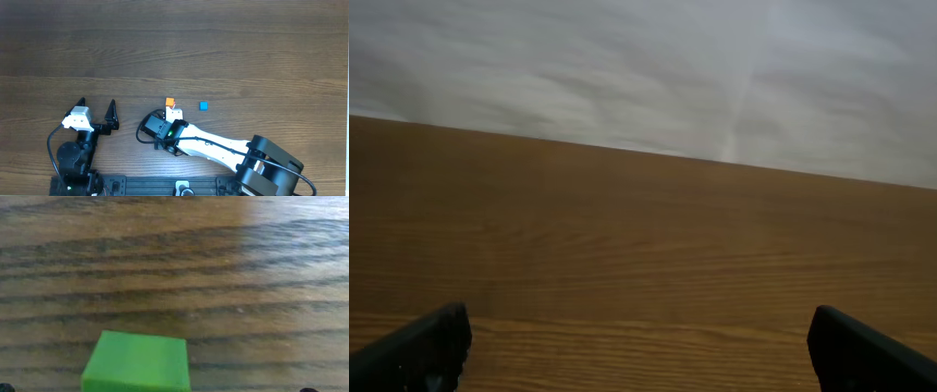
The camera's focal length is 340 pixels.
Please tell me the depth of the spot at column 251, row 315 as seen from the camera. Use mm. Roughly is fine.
101mm
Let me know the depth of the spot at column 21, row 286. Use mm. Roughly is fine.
98mm
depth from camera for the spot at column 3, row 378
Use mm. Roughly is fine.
108mm
